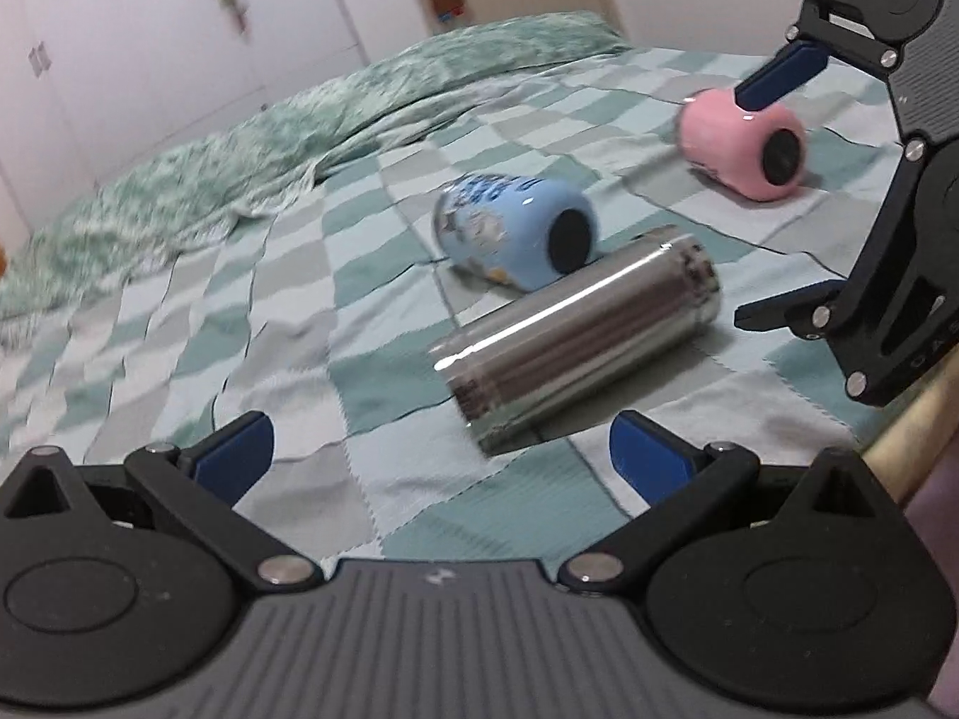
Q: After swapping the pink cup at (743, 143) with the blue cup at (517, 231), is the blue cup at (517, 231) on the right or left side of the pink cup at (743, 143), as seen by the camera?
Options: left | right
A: right
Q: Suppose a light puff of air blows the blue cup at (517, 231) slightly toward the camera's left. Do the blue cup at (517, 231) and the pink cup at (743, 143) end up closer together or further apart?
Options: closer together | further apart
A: further apart
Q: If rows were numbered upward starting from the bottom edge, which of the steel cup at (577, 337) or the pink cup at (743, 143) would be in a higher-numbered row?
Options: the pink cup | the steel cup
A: the pink cup
